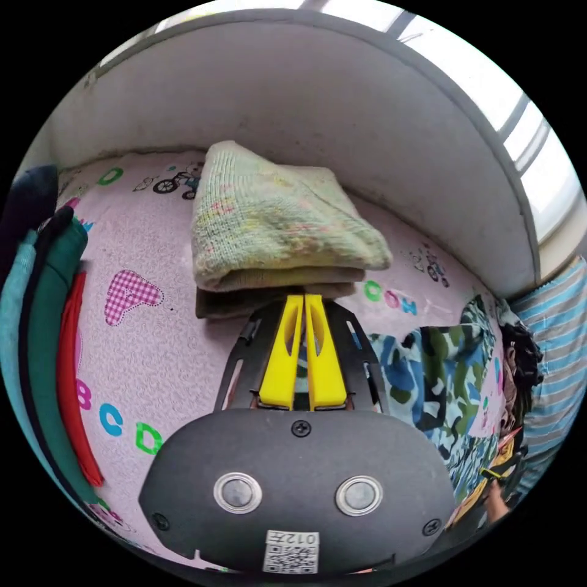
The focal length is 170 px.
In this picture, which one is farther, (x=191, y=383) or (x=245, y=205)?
(x=191, y=383)

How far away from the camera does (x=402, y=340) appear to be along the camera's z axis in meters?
0.290

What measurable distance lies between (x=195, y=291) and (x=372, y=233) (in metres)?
0.243

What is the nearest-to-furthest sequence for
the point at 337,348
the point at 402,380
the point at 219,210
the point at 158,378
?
the point at 337,348 → the point at 219,210 → the point at 158,378 → the point at 402,380

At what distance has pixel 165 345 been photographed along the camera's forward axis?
0.179m

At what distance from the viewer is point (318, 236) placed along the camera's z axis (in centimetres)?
14.7

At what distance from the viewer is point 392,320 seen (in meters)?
0.303

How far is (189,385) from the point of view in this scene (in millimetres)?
170

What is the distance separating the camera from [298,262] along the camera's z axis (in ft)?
0.510

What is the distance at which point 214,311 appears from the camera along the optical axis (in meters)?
0.184

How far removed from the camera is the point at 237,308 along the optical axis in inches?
7.74

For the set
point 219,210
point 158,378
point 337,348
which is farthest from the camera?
point 158,378

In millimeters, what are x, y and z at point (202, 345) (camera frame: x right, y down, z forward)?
(-118, 59, 195)

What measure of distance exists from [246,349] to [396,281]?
379 millimetres

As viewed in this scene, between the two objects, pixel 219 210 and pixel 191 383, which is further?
pixel 191 383

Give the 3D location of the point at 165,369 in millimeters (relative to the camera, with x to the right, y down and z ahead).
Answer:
(-161, 88, 167)

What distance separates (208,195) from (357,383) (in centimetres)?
17.9

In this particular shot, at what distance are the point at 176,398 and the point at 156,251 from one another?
22.6 cm

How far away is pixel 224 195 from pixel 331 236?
0.104m

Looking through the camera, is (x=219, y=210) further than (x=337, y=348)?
Yes

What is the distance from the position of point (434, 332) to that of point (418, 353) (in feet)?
0.237

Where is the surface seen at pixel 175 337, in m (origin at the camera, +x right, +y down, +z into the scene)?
(-0.154, 0.050, 0.188)

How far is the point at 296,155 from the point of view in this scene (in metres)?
0.394
